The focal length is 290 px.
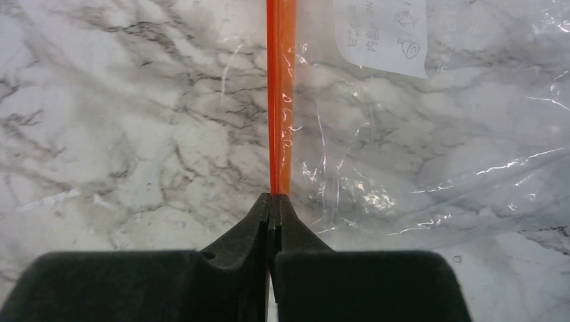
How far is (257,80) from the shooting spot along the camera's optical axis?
19.2cm

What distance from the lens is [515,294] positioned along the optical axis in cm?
19.6

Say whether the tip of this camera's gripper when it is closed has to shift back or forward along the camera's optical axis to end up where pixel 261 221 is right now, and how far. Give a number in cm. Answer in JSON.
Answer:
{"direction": "back", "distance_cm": 4.6}

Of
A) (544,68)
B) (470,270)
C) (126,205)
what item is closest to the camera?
(544,68)

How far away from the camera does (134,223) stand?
0.221 metres

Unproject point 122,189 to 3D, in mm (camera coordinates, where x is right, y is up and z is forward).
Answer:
(-123, -20, 217)

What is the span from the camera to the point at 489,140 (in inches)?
7.13

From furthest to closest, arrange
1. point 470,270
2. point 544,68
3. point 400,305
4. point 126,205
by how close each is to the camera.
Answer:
1. point 126,205
2. point 470,270
3. point 544,68
4. point 400,305

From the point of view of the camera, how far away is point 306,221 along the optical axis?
0.204 metres

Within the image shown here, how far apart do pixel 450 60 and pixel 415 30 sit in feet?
0.093

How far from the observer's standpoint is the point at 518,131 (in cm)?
17.8

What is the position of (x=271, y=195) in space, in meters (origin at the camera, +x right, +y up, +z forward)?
(-0.007, -0.015, 0.138)

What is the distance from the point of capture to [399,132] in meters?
0.187

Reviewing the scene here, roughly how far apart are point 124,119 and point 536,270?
30.1 centimetres

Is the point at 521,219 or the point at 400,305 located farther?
the point at 521,219

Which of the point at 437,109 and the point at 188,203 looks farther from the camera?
the point at 188,203

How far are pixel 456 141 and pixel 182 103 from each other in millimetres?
183

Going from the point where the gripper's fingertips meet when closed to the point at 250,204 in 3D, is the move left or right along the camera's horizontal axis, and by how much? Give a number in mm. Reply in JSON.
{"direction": "left", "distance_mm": 19}

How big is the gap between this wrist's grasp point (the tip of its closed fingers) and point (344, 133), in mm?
71

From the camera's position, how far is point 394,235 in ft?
0.651

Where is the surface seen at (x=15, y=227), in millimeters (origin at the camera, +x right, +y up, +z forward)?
(-220, -52, 234)

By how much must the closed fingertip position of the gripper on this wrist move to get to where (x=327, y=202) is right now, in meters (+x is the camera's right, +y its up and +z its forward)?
(0.034, -0.009, 0.051)

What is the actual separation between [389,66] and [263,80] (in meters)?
0.080

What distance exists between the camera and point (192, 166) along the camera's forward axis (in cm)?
20.7

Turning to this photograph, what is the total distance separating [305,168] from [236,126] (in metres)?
0.054

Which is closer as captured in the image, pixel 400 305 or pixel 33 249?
pixel 400 305

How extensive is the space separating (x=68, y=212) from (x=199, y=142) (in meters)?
0.124
